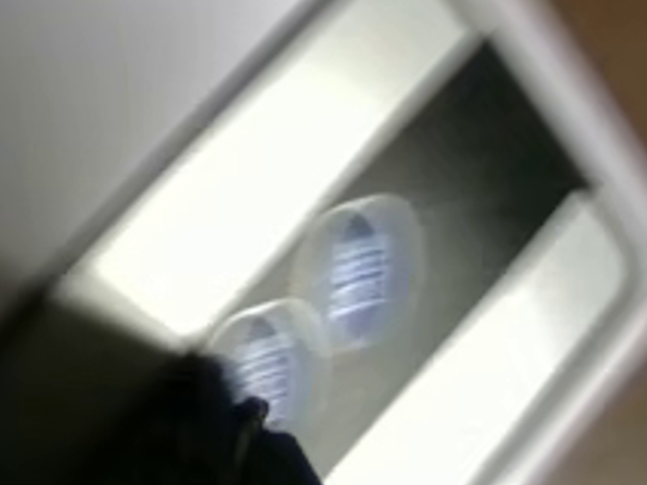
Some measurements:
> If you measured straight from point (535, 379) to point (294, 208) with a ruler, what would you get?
3.9 centimeters.
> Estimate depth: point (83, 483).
9.2 centimeters.
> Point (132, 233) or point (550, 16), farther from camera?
Point (550, 16).
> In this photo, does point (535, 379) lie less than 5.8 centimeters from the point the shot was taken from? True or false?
False.
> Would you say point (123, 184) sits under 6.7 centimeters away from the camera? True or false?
False.
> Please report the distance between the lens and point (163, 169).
8.9 centimeters.
